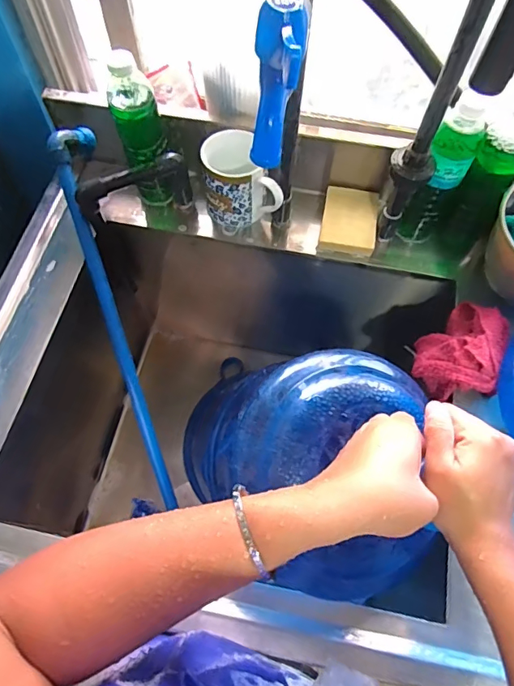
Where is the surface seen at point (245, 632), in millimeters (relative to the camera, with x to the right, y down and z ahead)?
(-12, 297, 470)

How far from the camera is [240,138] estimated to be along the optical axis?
0.634 metres

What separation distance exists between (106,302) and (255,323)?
0.406 metres

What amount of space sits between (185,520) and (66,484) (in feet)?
1.820

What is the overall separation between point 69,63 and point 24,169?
23.6 centimetres

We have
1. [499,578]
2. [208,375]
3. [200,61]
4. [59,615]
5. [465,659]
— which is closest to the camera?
[59,615]

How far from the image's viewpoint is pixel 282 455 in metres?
0.432

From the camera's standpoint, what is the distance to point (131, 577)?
0.876 feet

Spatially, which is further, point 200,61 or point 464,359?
point 200,61

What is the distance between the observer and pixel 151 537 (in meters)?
0.279

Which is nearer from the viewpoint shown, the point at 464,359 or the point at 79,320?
the point at 464,359

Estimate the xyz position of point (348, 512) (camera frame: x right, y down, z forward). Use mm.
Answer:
(55, 102, 277)

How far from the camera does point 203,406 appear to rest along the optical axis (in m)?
0.734

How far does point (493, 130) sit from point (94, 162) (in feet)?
1.900

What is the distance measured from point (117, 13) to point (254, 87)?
242mm

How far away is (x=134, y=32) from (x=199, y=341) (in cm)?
58.7

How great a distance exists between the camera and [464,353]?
55.0 cm

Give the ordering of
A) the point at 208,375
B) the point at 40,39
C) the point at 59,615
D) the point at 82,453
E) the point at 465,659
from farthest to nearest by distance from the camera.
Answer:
1. the point at 208,375
2. the point at 82,453
3. the point at 40,39
4. the point at 465,659
5. the point at 59,615

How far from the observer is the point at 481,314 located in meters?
0.574

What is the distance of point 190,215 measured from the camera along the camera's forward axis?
2.325 feet

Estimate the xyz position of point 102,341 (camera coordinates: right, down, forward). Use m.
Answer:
(-0.257, -0.002, 0.764)

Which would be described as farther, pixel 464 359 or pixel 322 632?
pixel 464 359

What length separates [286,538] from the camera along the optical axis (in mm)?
275
